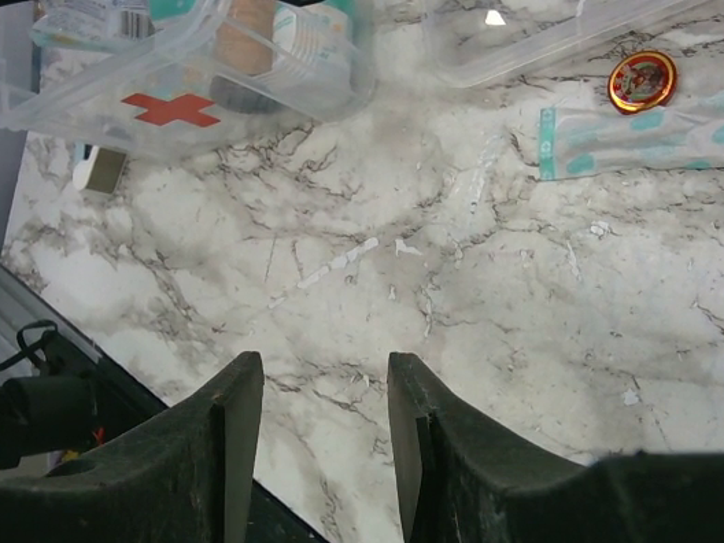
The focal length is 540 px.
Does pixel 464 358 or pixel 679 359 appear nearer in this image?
pixel 679 359

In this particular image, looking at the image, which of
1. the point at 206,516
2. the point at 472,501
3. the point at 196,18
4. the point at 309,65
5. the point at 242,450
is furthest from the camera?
the point at 309,65

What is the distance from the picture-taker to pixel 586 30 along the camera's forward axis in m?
0.249

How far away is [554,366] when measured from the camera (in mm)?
244

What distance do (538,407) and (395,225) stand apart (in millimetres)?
119

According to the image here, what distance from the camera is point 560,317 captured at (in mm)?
245

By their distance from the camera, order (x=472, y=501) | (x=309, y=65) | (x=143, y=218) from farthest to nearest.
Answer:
(x=143, y=218), (x=309, y=65), (x=472, y=501)

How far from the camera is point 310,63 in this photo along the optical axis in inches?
10.90

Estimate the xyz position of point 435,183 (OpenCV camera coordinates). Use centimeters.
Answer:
(3.8, -4.6, 28.7)

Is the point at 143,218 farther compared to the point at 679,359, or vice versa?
the point at 143,218

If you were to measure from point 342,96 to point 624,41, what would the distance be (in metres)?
0.142

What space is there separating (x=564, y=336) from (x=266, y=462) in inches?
7.96

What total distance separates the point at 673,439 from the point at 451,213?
5.56 inches

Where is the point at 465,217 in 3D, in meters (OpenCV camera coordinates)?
(0.052, -0.027, 0.275)

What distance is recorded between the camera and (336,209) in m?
0.322

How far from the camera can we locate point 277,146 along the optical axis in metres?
0.354

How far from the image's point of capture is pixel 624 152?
0.231 meters

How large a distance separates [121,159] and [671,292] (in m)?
0.413

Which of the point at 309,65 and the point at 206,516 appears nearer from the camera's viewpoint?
the point at 206,516

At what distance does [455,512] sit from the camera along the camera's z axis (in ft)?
0.202

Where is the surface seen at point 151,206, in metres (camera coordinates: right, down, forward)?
(-0.168, -0.052, 0.428)

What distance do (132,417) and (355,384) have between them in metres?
0.217

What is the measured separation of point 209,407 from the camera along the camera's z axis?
0.099 m
